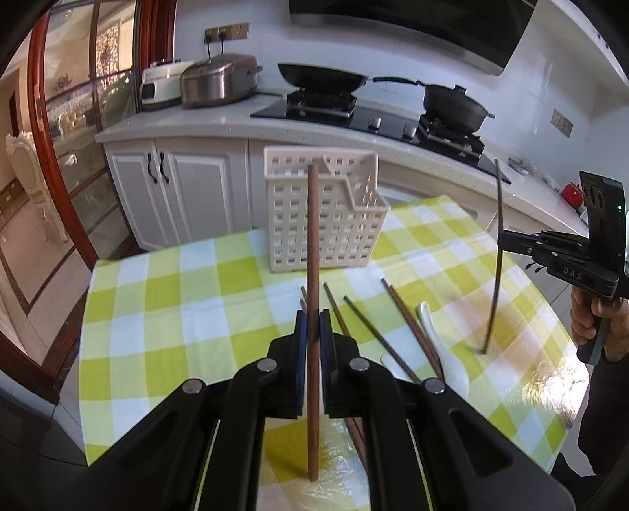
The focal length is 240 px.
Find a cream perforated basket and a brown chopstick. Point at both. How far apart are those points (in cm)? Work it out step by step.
Cream perforated basket: at (352, 206), depth: about 26.2 cm
Brown chopstick: at (427, 346), depth: about 26.3 cm
Gap in the image plane: about 19.3 cm
Depth gap = 26.3 - 26.2 = 0.1 cm
Distance = sqrt(gap in the image plane^2 + depth gap^2) = sqrt(19.3^2 + 0.1^2) = 19.3 cm
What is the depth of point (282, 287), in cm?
31.2
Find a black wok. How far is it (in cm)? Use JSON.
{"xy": [453, 107], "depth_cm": 54.6}
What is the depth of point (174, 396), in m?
0.06
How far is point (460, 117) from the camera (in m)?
0.56
